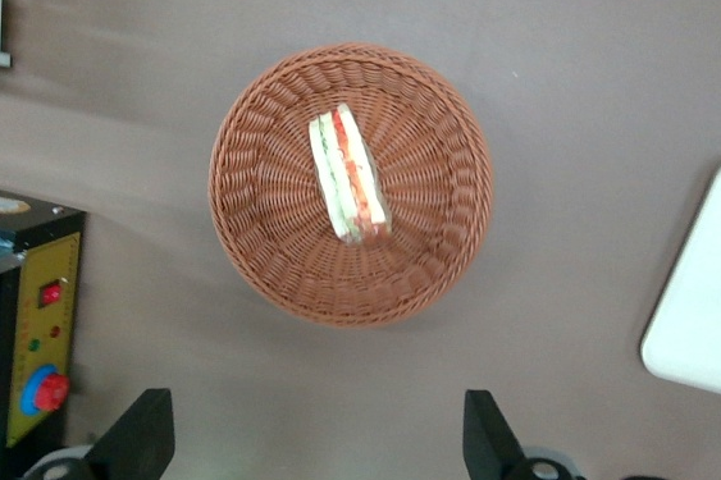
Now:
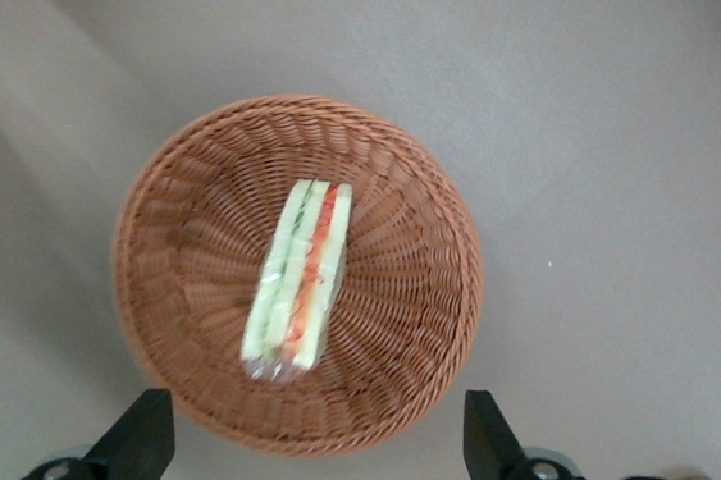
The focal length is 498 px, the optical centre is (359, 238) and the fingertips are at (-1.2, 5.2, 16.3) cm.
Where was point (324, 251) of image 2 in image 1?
[351, 149]
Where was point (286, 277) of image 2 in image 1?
[337, 178]
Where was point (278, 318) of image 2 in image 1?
[346, 201]
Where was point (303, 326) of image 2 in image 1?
[365, 198]
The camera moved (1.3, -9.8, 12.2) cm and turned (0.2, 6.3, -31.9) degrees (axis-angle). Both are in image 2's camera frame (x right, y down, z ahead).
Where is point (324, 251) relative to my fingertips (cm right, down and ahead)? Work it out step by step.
Match in image 1: (351, 149)
Lens distortion: small
Without the rotation = (351, 149) rotated by (-0.2, -6.3, 31.9) degrees = (347, 145)
Disparity in y = 145 - 251 = -106 px
Pixels from centre = 145 - 238 = -93 px
Depth = (focal length * move down - pixels from centre * move ahead) / disparity = (498 * (-9.8) - (-93) * 12.2) / (-106) = (-4880.4 - (-1134.6)) / (-106) = -3745.8 / (-106) = 35.3 cm
Right of the camera = (x - centre x) * depth / focal length = (324 - 359) * 35.3 / 498 = -2.5 cm
Down from the camera = (y - centre y) * depth / focal length = (251 - 238) * 35.3 / 498 = 0.9 cm
From the fingertips = (right, down, depth) - fingertips = (-2.5, 0.9, 35.3) - (-1.2, 5.2, 16.3) = (-1.3, -4.3, 19.0) cm
Between the fingers? no
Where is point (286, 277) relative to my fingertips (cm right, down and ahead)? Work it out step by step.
Match in image 1: (337, 178)
Lens distortion: small
Without the rotation = (337, 178) rotated by (-0.2, -6.3, 31.9) degrees = (319, 162)
Disparity in y = 162 - 277 = -115 px
Pixels from centre = 162 - 238 = -76 px
Depth = (focal length * move down - pixels from centre * move ahead) / disparity = (498 * (-9.8) - (-76) * 12.2) / (-115) = (-4880.4 - (-927.2)) / (-115) = -3953.2 / (-115) = 34.4 cm
Right of the camera = (x - centre x) * depth / focal length = (286 - 359) * 34.4 / 498 = -5.0 cm
Down from the camera = (y - centre y) * depth / focal length = (277 - 238) * 34.4 / 498 = 2.7 cm
From the fingertips = (right, down, depth) - fingertips = (-5.0, 2.7, 34.4) - (-1.2, 5.2, 16.3) = (-3.8, -2.5, 18.1) cm
Between the fingers? no
